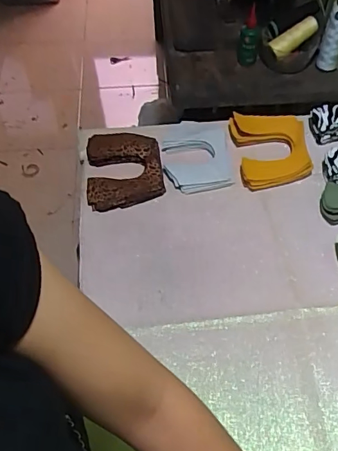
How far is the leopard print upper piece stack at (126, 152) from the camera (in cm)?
80.8
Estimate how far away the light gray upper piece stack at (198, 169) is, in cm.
82.0
